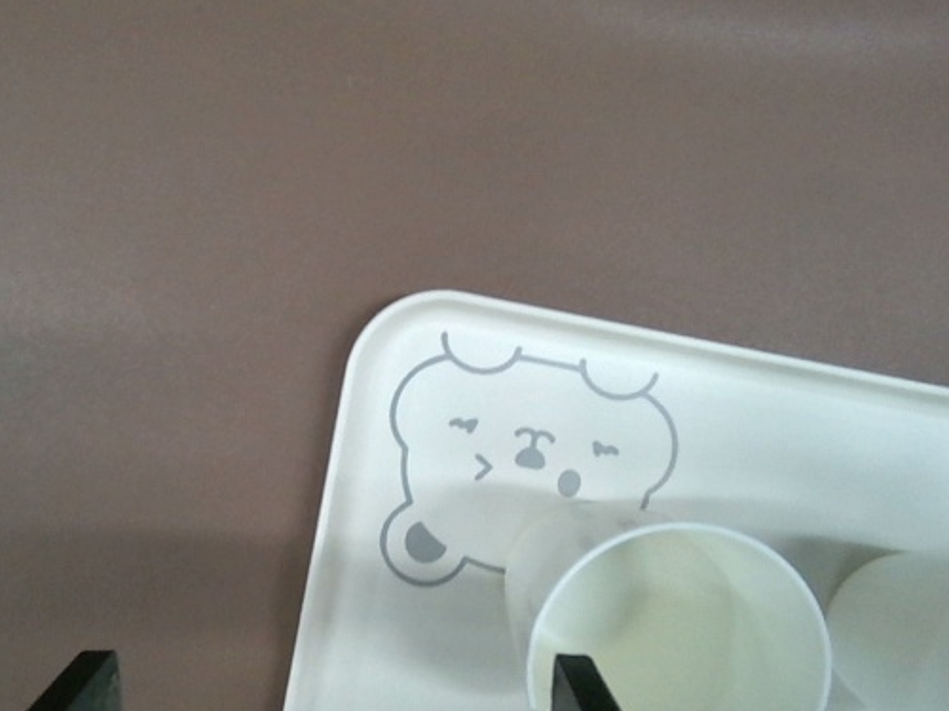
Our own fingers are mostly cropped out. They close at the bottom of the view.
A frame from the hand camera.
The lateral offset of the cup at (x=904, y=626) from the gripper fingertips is 17.5 cm to the right.
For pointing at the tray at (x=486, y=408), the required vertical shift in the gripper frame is up.
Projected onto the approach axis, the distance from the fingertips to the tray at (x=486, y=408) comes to 10.1 cm.
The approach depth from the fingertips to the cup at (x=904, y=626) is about 6.6 cm.
